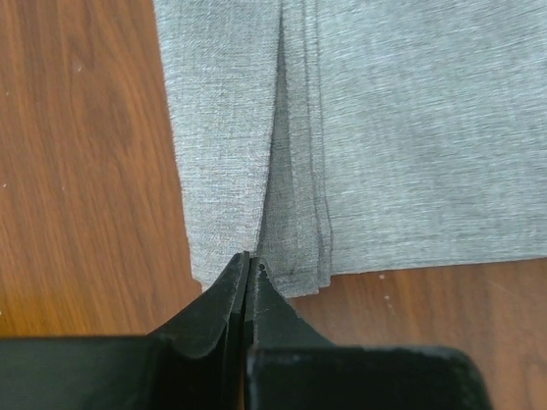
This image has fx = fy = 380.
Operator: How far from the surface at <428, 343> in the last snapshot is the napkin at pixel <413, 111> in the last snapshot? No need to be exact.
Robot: roughly 106 mm
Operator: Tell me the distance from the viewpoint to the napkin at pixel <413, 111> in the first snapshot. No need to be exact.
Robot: roughly 164 mm
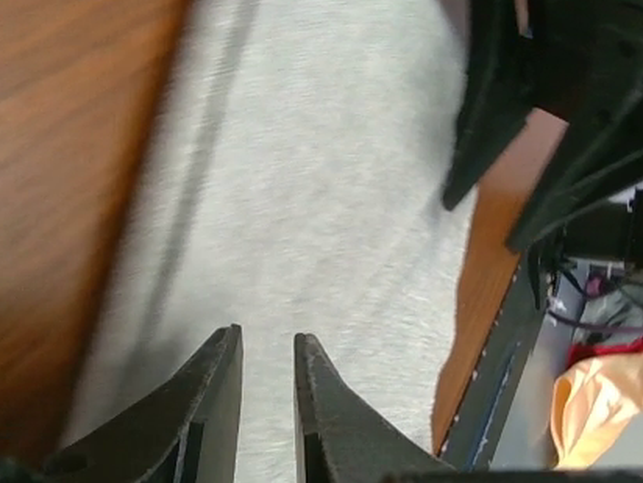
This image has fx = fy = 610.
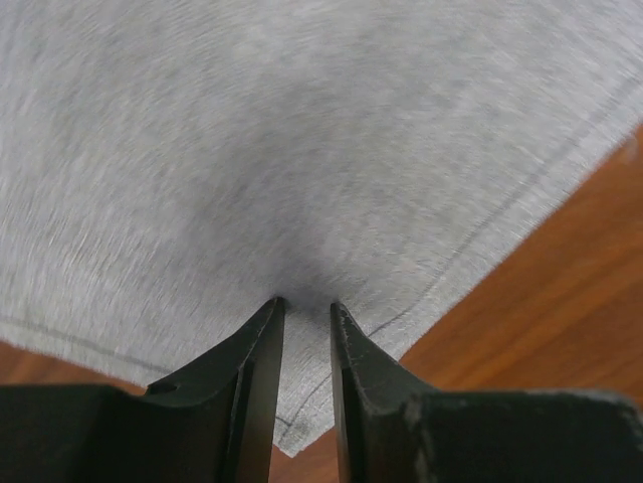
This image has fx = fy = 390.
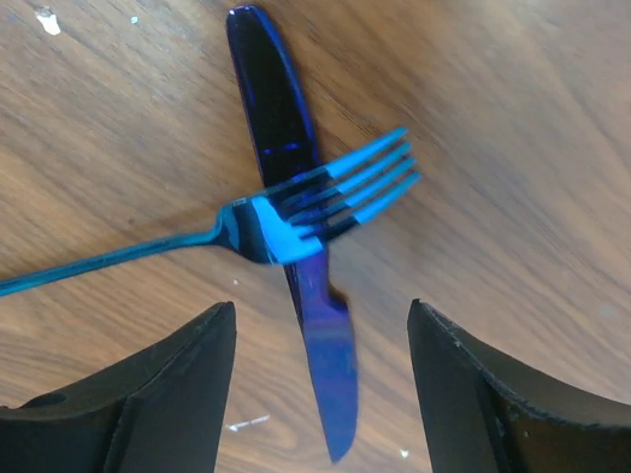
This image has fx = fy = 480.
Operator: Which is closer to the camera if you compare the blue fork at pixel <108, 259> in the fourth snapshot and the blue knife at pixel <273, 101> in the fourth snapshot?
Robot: the blue knife
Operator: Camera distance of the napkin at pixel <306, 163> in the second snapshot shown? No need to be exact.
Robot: roughly 206 mm
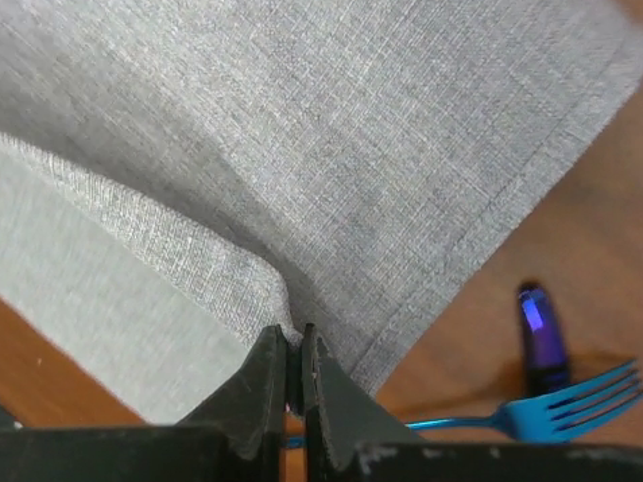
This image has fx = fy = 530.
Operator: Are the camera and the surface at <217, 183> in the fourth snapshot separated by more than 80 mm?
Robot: yes
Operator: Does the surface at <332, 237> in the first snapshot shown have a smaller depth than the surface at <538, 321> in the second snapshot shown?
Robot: yes
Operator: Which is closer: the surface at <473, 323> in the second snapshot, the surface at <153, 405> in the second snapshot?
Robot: the surface at <153, 405> in the second snapshot
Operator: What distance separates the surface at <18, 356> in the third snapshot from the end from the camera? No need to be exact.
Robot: roughly 162 mm
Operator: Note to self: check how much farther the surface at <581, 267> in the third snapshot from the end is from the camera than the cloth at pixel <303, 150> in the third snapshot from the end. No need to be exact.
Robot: roughly 27 mm
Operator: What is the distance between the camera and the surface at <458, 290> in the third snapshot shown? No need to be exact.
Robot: roughly 153 mm
